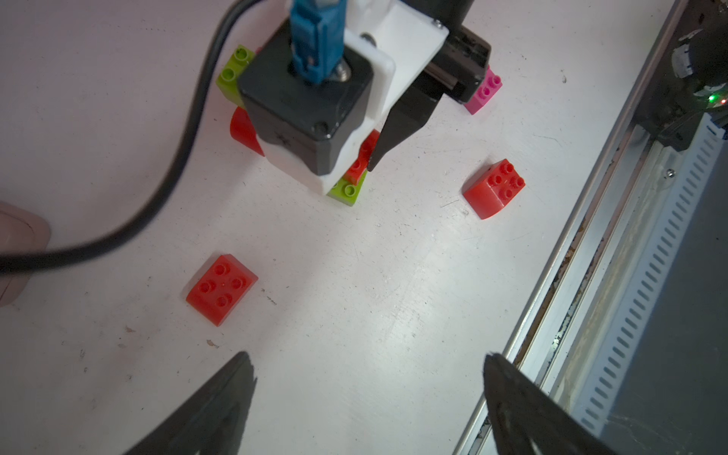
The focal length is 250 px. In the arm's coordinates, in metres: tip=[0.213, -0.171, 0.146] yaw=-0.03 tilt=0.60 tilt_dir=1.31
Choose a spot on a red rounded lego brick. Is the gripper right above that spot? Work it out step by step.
Red rounded lego brick: pixel (241, 125)
Going straight down, the gripper lands at: (341, 302)
Gap right in the image ≈ -0.086 m
Gap up in the image ≈ 0.140 m
Image right, in the arm's axes = (cos(yaw), sin(yaw)) = (cos(-0.03), sin(-0.03)) = (1.000, -0.030)
Image up, in the arm's axes = (-sin(yaw), cos(yaw)) = (0.030, 1.000)
Move = gap right · image right + gap up · image up = -0.086 · (1.000, -0.030) + 0.140 · (0.030, 1.000) = (-0.082, 0.143) m
New position = tip + move = (0.213, -0.171) + (-0.082, 0.143) = (0.131, -0.028) m
Distance to move = √((-0.082)² + 0.143²) = 0.165 m
Lined up (within 0.02 m)? 0.165 ≥ 0.02, so no
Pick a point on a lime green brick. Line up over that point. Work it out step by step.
Lime green brick: pixel (233, 65)
Going straight down, the gripper lands at: (341, 302)
Gap right in the image ≈ -0.078 m
Gap up in the image ≈ 0.159 m
Image right, in the arm's axes = (cos(yaw), sin(yaw)) = (cos(-0.03), sin(-0.03)) = (1.000, -0.030)
Image up, in the arm's axes = (-sin(yaw), cos(yaw)) = (0.030, 1.000)
Move = gap right · image right + gap up · image up = -0.078 · (1.000, -0.030) + 0.159 · (0.030, 1.000) = (-0.073, 0.161) m
New position = tip + move = (0.213, -0.171) + (-0.073, 0.161) = (0.140, -0.010) m
Distance to move = √((-0.073)² + 0.161²) = 0.177 m
Lined up already (within 0.02 m)? 0.177 ≥ 0.02, so no
